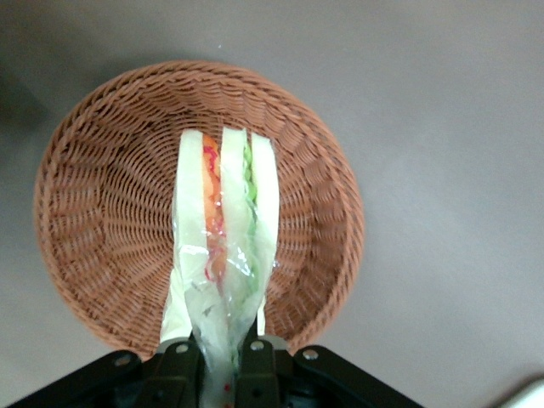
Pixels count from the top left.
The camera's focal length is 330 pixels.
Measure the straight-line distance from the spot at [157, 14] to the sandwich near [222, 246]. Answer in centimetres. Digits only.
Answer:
26.7
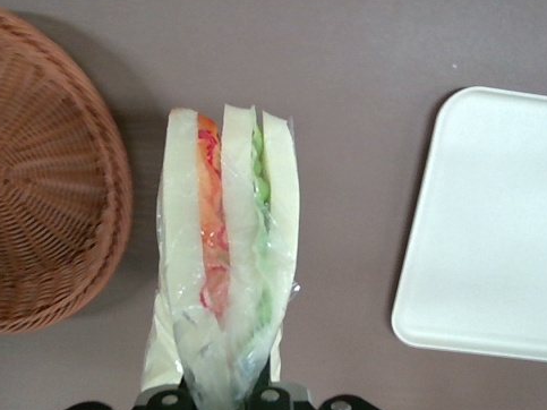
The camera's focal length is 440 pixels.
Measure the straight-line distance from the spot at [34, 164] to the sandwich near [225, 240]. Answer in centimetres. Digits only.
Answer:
34.3
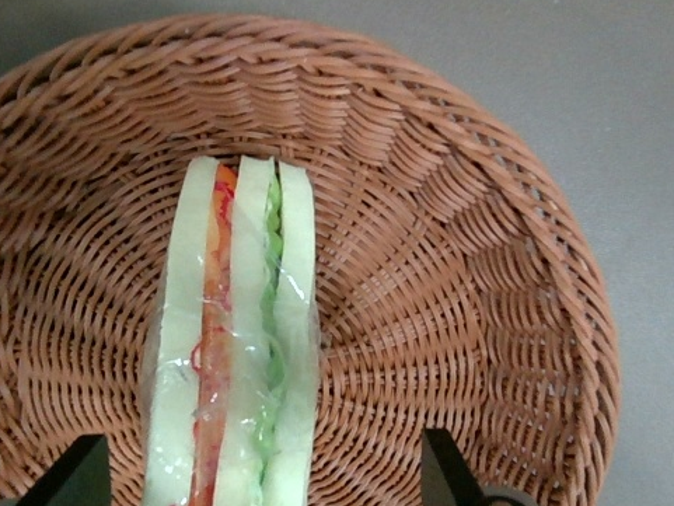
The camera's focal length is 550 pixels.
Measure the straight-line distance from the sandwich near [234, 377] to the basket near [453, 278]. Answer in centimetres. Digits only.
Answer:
11.6
